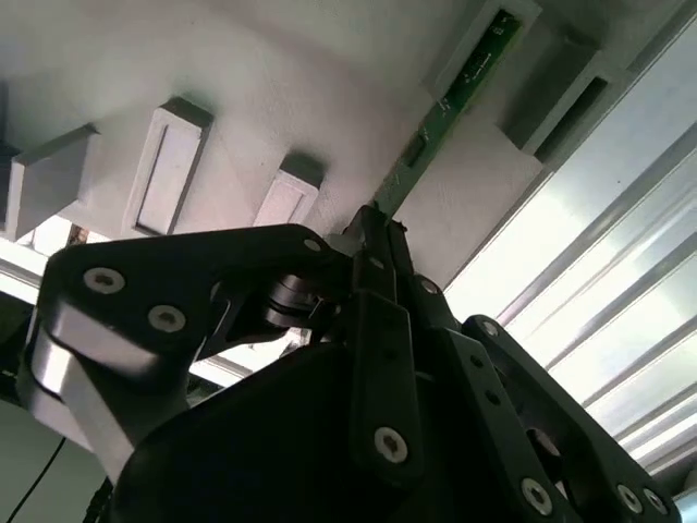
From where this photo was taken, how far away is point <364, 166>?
Depth: 17.0 cm.
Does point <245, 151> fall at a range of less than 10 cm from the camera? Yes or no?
no
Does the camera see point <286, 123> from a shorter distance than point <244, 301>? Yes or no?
no
